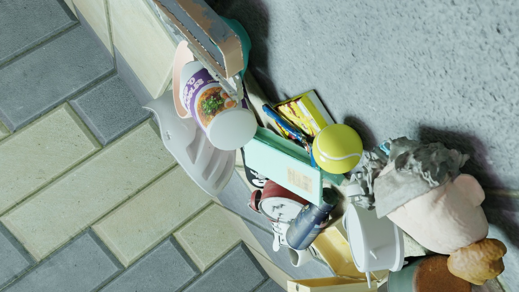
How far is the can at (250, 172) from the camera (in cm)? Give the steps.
Edge pixels: (257, 127), (262, 188)
Real size ≈ 12.5 cm
Size in the image = sqrt((262 - 257)^2 + (188 - 127)^2) = 61 px
Focal length ≈ 410 px
Depth = focal length * real size / size in the image = 410 * 12.5 / 61 = 84.0 cm
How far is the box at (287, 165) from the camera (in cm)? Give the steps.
Edge pixels: (254, 135), (340, 184)
Real size ≈ 16.6 cm
Size in the image = sqrt((340 - 254)^2 + (184 - 135)^2) = 99 px
Depth = focal length * real size / size in the image = 410 * 16.6 / 99 = 68.7 cm
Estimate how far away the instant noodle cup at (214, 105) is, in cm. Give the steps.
Edge pixels: (184, 65), (245, 144)
Real size ≈ 17.0 cm
Size in the image = sqrt((245 - 184)^2 + (144 - 65)^2) = 100 px
Depth = focal length * real size / size in the image = 410 * 17.0 / 100 = 69.7 cm
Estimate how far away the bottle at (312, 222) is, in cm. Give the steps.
Edge pixels: (334, 190), (291, 248)
Real size ≈ 13.7 cm
Size in the image = sqrt((334 - 291)^2 + (248 - 190)^2) = 72 px
Depth = focal length * real size / size in the image = 410 * 13.7 / 72 = 78.0 cm
